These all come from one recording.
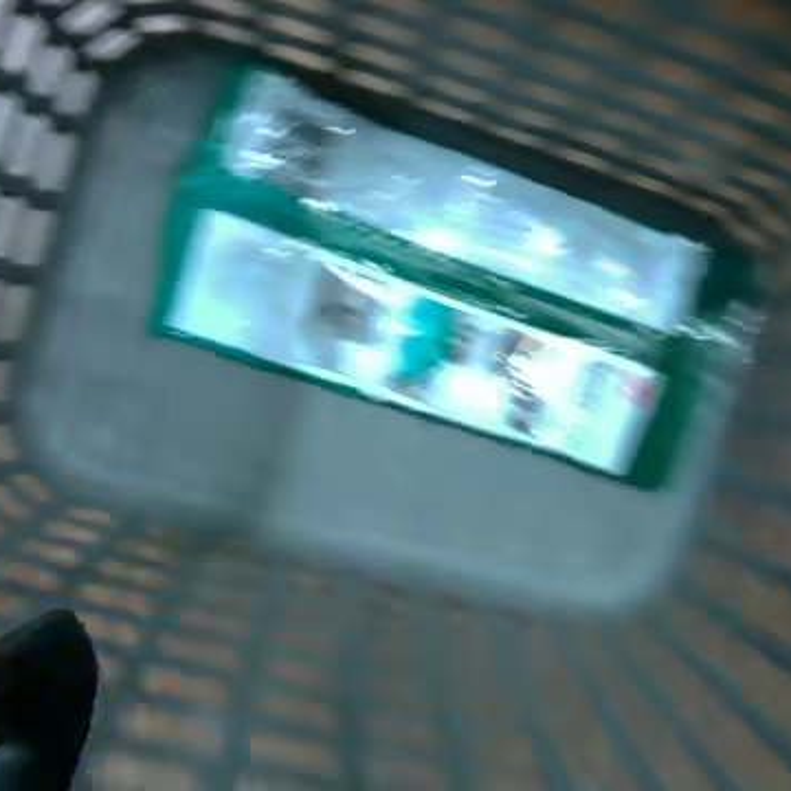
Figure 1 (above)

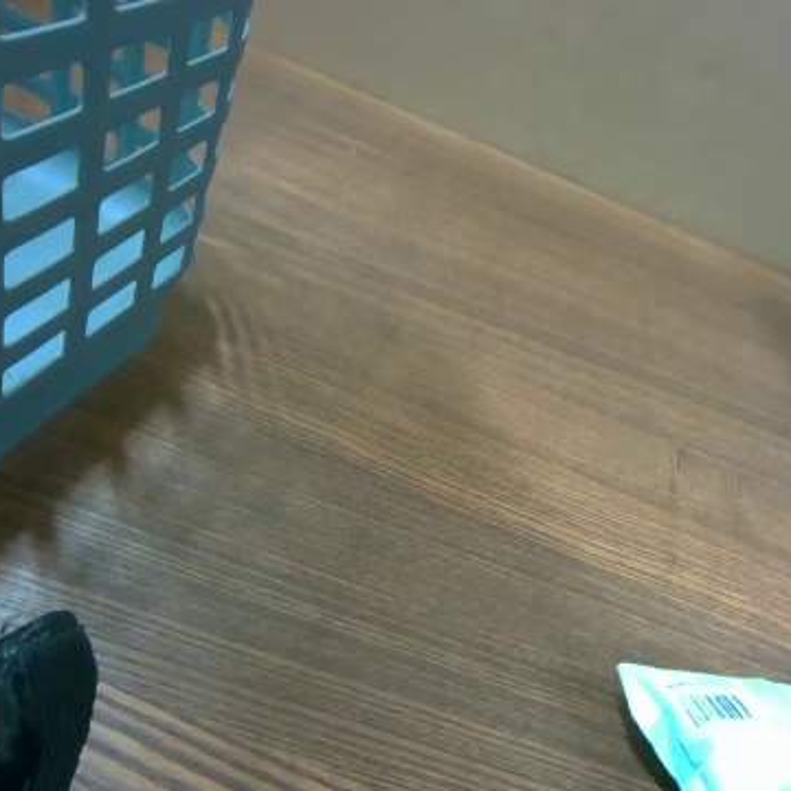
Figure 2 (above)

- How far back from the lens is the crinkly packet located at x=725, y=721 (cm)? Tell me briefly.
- Around 23.3cm.
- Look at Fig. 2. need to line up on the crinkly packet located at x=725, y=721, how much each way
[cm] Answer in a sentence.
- I'd say 8.7cm right and 12.6cm down.
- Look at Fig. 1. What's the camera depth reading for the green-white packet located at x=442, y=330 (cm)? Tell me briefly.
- Approximately 37.2cm.
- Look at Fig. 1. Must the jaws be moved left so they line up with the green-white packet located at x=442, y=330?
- Yes
